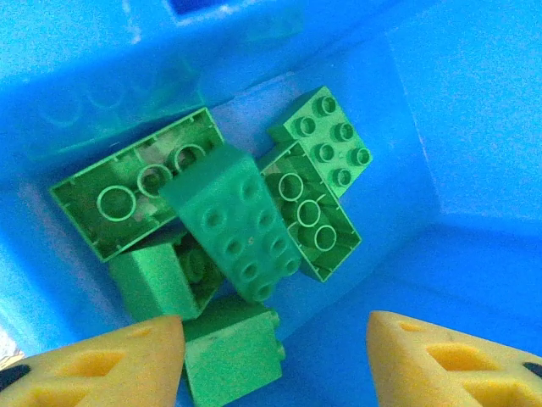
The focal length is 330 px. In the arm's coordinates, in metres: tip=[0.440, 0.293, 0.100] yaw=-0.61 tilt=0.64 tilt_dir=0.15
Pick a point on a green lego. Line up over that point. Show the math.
Green lego: pixel (112, 201)
Where the gripper would land: (220, 290)
Gap right in the picture ≈ -0.039 m
Gap up in the picture ≈ 0.037 m
Picture right, in the arm's axes = (cos(yaw), sin(yaw)) = (cos(-0.61), sin(-0.61)) = (0.820, -0.573)
Picture up, in the arm's axes = (-sin(yaw), cos(yaw)) = (0.573, 0.820)
Move = gap right * picture right + gap up * picture up = -0.039 * (0.820, -0.573) + 0.037 * (0.573, 0.820) = (-0.011, 0.053) m
Goal = tip + move = (0.440, 0.293) + (-0.011, 0.053) = (0.429, 0.346) m
Length of the move = sqrt((-0.011)^2 + 0.053^2) = 0.054 m
Lined up already (within 0.02 m)? 0.054 >= 0.02, so no
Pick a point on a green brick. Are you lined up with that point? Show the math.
Green brick: pixel (320, 229)
Where the gripper would land: (220, 290)
Gap right in the picture ≈ 0.050 m
Gap up in the picture ≈ 0.023 m
Picture right, in the arm's axes = (cos(yaw), sin(yaw)) = (cos(-0.61), sin(-0.61)) = (0.820, -0.573)
Picture up, in the arm's axes = (-sin(yaw), cos(yaw)) = (0.573, 0.820)
Move = gap right * picture right + gap up * picture up = 0.050 * (0.820, -0.573) + 0.023 * (0.573, 0.820) = (0.054, -0.010) m
Goal = tip + move = (0.440, 0.293) + (0.054, -0.010) = (0.494, 0.283) m
Length of the move = sqrt(0.054^2 + (-0.010)^2) = 0.055 m
Lined up (within 0.02 m)? 0.055 >= 0.02, so no
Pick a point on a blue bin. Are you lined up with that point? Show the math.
Blue bin: pixel (437, 80)
Where the gripper would land: (220, 290)
Gap right in the picture ≈ 0.128 m
Gap up in the picture ≈ 0.103 m
Picture right, in the arm's axes = (cos(yaw), sin(yaw)) = (cos(-0.61), sin(-0.61)) = (0.820, -0.573)
Picture up, in the arm's axes = (-sin(yaw), cos(yaw)) = (0.573, 0.820)
Move = gap right * picture right + gap up * picture up = 0.128 * (0.820, -0.573) + 0.103 * (0.573, 0.820) = (0.164, 0.011) m
Goal = tip + move = (0.440, 0.293) + (0.164, 0.011) = (0.604, 0.304) m
Length of the move = sqrt(0.164^2 + 0.011^2) = 0.164 m
Lined up (within 0.02 m)? 0.164 >= 0.02, so no
